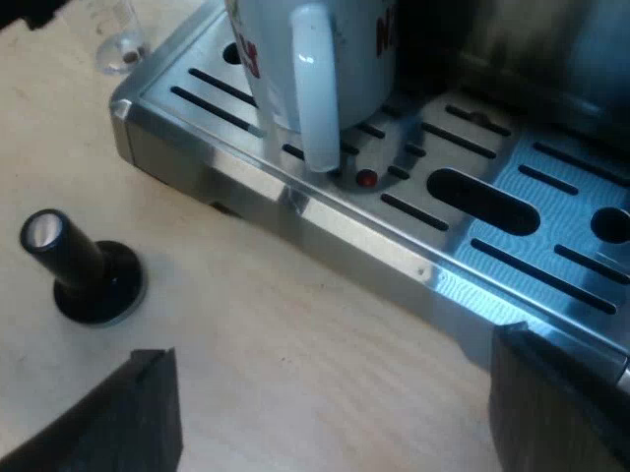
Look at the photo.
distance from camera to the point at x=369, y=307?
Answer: Approximately 32.5 cm.
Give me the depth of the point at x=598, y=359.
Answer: Approximately 24.8 cm.
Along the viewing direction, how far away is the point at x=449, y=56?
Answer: Its depth is about 32.9 cm.
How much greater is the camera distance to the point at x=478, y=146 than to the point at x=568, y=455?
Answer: About 21.8 cm.
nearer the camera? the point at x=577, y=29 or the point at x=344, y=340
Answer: The point at x=577, y=29 is the nearer one.
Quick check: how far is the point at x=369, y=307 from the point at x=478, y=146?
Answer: Approximately 10.1 cm.
